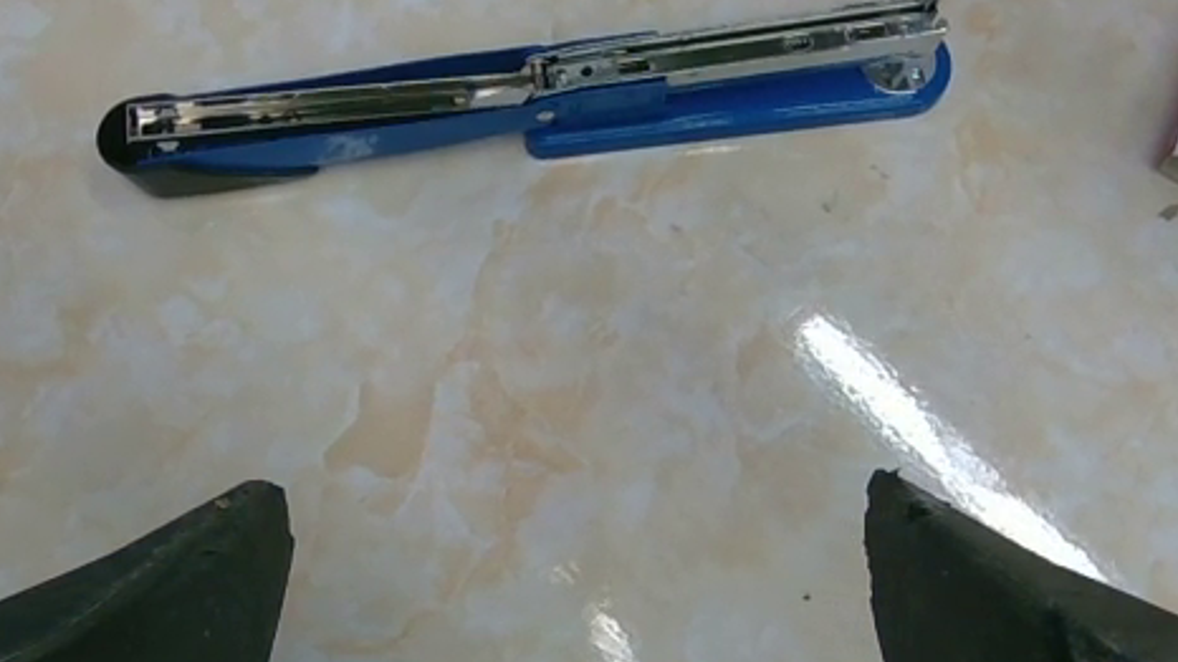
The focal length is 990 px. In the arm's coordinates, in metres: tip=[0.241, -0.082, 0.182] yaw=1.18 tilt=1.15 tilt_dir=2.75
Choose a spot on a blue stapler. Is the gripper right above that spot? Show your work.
Blue stapler: pixel (863, 61)
Spot straight below the gripper: (579, 586)
Offset right in the image ~ 0.099 m
Offset up in the image ~ 0.173 m
Image right, in the arm's axes = (cos(yaw), sin(yaw)) = (cos(1.18), sin(1.18)) = (0.381, 0.925)
Image up, in the arm's axes = (-sin(yaw), cos(yaw)) = (-0.925, 0.381)
Move = offset right * image right + offset up * image up = 0.099 * (0.381, 0.925) + 0.173 * (-0.925, 0.381) = (-0.122, 0.157) m
Target = tip + move = (0.241, -0.082) + (-0.122, 0.157) = (0.119, 0.075) m
Distance to move = sqrt((-0.122)**2 + 0.157**2) = 0.199 m
Lined up (within 0.02 m)? 0.199 >= 0.02, so no
